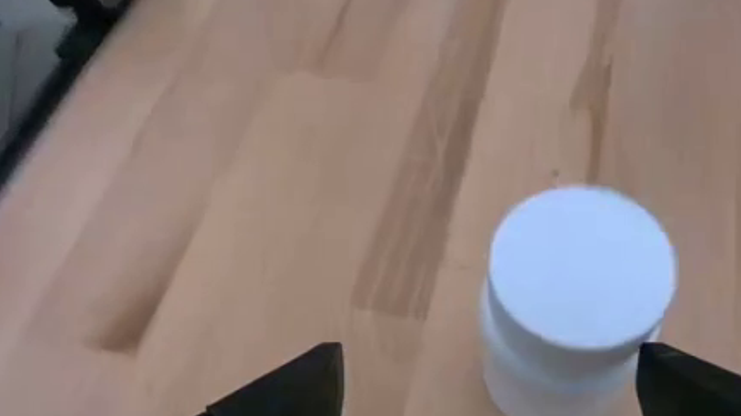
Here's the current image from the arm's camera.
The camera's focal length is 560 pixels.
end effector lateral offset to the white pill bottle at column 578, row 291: 1.7 centimetres right
